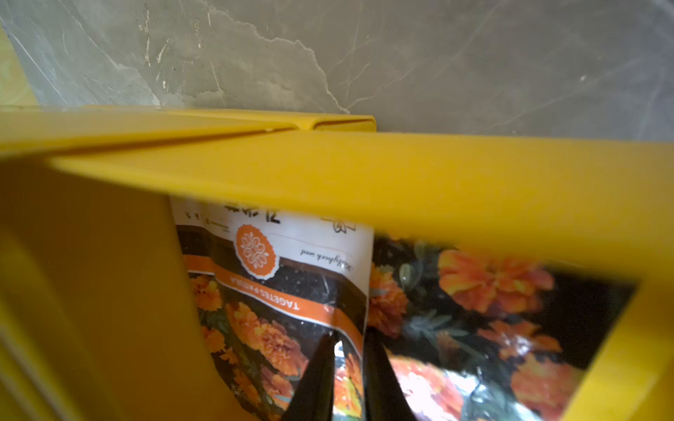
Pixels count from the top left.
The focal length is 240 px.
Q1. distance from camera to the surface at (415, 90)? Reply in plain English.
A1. The camera is 13.5cm from the surface at (415, 90).

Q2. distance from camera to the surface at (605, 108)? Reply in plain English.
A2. The camera is 10.4cm from the surface at (605, 108).

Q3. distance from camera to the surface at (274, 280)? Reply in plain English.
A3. The camera is 10.3cm from the surface at (274, 280).

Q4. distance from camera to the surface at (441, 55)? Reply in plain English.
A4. The camera is 12.4cm from the surface at (441, 55).

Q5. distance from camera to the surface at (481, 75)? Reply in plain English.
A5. The camera is 12.0cm from the surface at (481, 75).

